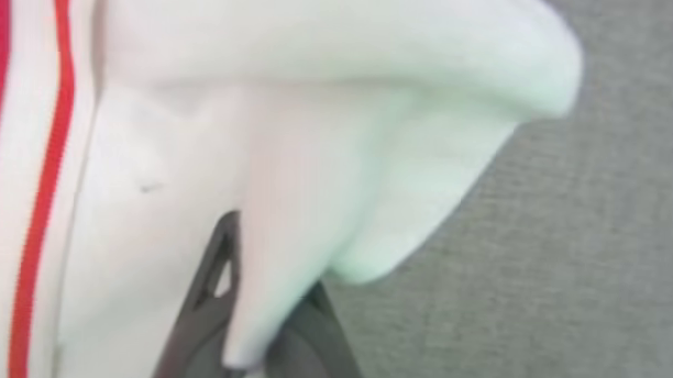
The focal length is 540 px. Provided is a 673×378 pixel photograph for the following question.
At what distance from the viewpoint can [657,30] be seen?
5.87 inches

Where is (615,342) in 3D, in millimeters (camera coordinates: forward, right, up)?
(152, 73, -41)

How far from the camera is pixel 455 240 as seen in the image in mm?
136

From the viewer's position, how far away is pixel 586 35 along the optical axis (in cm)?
14.3

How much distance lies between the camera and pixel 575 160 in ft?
0.473

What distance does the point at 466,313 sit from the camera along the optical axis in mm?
139

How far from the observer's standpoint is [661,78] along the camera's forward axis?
0.150 metres

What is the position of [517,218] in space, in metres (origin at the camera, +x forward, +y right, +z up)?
(0.140, 0.044, -0.007)

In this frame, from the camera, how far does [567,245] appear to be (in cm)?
14.6

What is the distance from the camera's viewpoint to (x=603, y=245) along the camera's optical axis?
0.488 feet

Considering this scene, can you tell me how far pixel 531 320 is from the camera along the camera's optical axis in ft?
0.474
